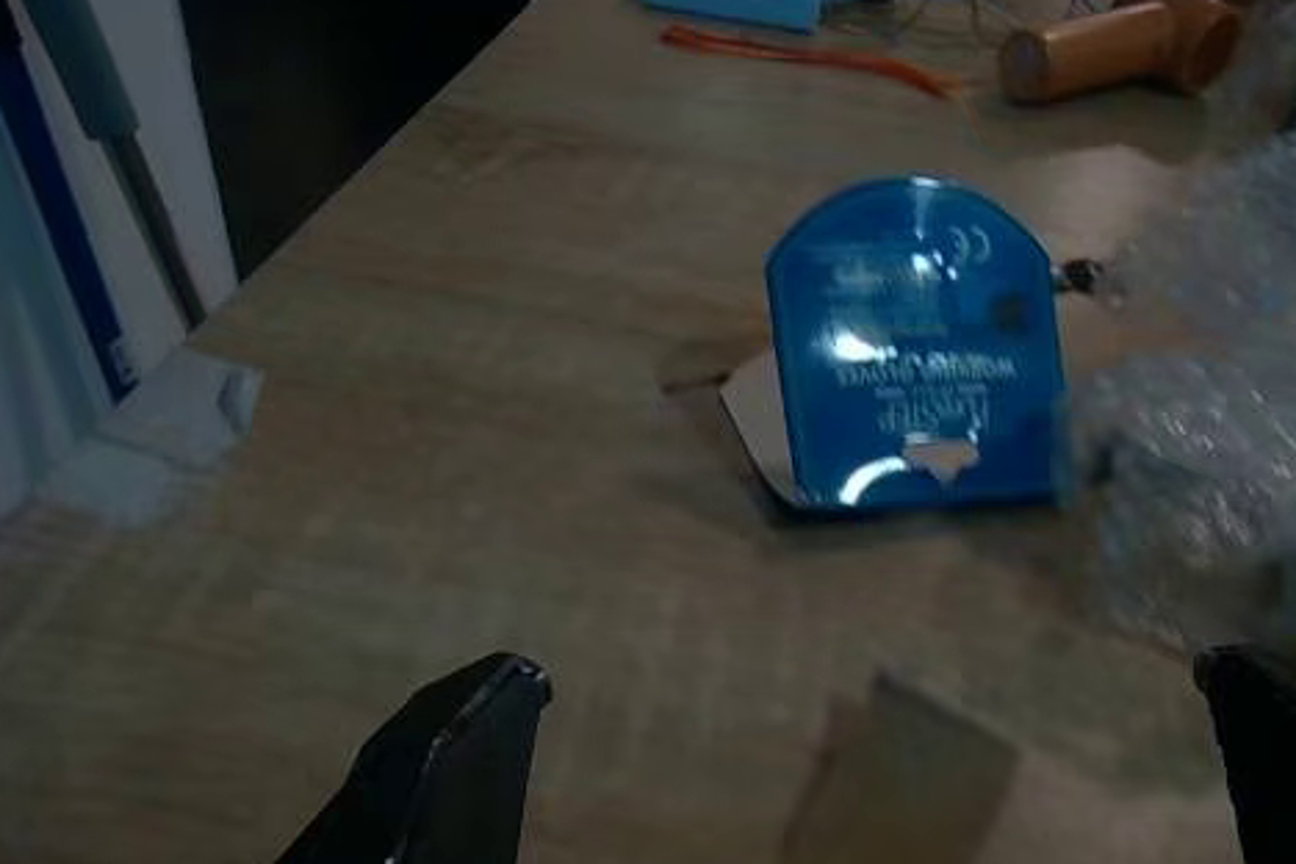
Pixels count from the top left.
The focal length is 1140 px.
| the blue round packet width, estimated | 2.7 inches |
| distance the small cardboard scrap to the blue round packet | 4.3 inches |
